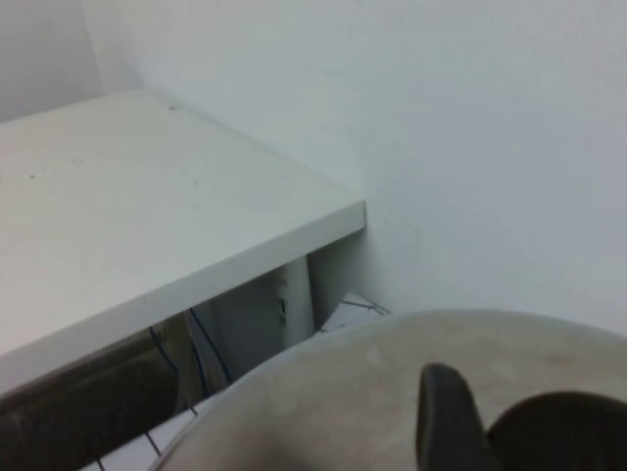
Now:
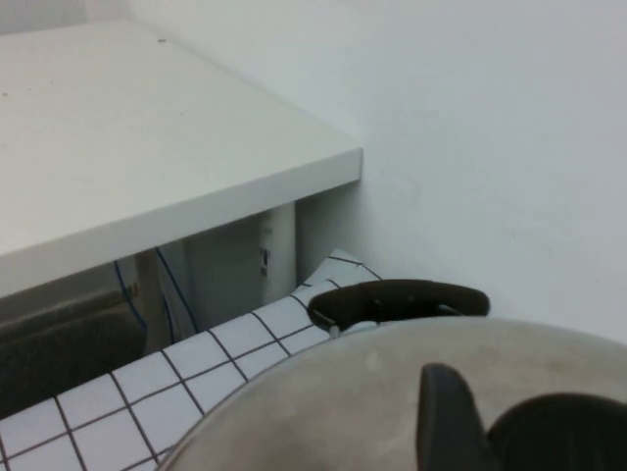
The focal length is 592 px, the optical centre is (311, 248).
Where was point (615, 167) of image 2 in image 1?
[590, 213]
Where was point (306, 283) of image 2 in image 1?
[323, 328]
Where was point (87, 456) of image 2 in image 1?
out of view
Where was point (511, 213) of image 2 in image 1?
[505, 256]
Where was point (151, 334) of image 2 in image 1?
[182, 378]
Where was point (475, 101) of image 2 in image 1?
[460, 157]
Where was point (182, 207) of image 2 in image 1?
[202, 273]
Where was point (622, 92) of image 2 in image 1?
[588, 148]
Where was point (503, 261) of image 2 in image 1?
[502, 299]
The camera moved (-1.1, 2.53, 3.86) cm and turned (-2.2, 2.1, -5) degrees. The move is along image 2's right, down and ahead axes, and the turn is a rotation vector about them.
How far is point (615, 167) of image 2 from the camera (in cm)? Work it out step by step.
Match in image 1: (590, 213)
Lens distortion: small
Corrected for the turn = (590, 213) rotated by (2.2, -2.1, 5) degrees = (567, 214)
Disparity in x = 567 - 615 = -48 px
Pixels from centre = 567 - 311 = 256 px
Depth = (focal length * move right - pixels from centre * move ahead) / disparity = (592 * (-1.1) - 256 * 3.86) / (-48) = (-651.2 - 988.16) / (-48) = -1639.36 / (-48) = 34.2 cm
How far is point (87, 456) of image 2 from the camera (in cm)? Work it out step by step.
Match in image 1: out of view, so can't triangulate
Estimated depth ~ 36.1 cm
